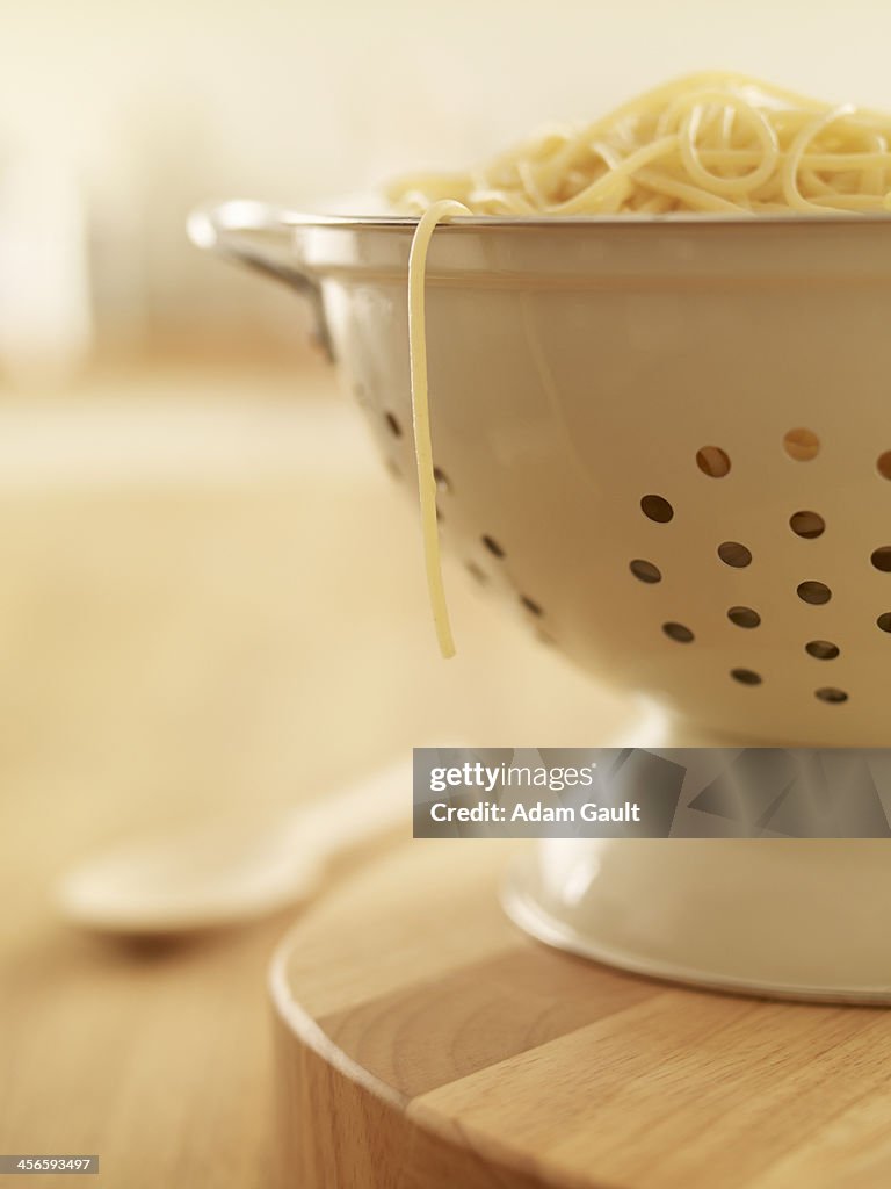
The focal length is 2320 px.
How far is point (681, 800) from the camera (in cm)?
56.8
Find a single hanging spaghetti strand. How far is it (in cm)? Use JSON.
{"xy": [424, 412], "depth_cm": 48.4}
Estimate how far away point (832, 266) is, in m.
0.457
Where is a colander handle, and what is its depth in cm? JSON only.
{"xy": [259, 249], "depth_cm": 61.4}
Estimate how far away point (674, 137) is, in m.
0.508
